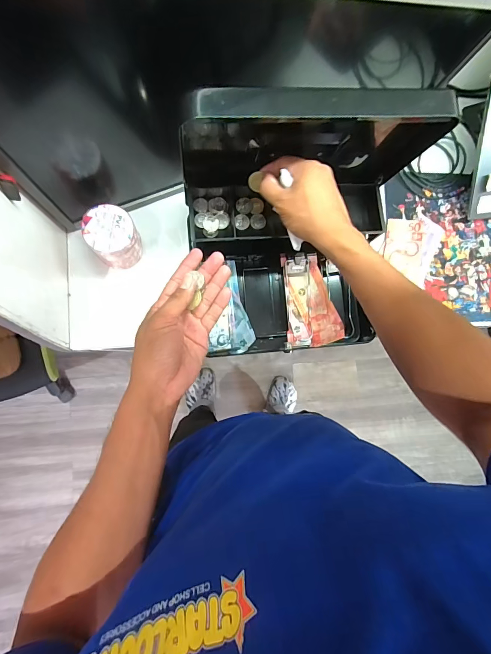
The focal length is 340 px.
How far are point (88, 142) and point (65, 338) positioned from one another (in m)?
0.303

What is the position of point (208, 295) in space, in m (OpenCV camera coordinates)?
(-0.043, -0.037, 0.397)

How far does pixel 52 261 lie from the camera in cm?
51.5

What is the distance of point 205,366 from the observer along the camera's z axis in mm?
1396

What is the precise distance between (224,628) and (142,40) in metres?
0.669

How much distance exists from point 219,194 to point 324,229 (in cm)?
20.5

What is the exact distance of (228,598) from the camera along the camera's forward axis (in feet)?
0.541

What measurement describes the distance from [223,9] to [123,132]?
23.4cm

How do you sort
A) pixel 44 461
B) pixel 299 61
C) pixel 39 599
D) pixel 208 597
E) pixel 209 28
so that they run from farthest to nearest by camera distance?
pixel 44 461, pixel 299 61, pixel 209 28, pixel 39 599, pixel 208 597

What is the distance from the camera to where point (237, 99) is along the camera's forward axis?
0.335 meters

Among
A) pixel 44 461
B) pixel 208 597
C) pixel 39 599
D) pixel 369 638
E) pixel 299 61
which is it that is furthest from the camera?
pixel 44 461

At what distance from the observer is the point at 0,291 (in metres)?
0.373

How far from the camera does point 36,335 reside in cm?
45.1

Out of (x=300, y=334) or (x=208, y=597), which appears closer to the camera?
(x=208, y=597)

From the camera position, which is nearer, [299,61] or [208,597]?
[208,597]

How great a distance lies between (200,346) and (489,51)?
0.691 meters

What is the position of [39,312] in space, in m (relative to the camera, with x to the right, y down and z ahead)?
(-0.282, -0.020, 0.464)

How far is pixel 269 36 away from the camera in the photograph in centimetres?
51.0

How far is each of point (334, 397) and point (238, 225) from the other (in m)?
1.134

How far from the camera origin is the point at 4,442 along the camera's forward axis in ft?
4.204

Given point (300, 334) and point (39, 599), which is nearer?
point (39, 599)

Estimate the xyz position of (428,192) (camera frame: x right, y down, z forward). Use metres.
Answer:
(0.364, -0.267, 0.675)

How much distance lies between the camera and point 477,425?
0.334m
